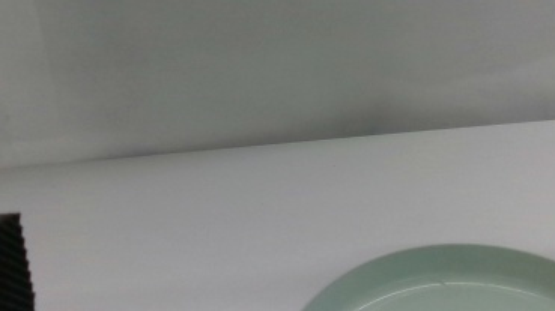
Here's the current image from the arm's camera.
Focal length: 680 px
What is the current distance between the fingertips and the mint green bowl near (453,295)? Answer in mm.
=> 311 mm.
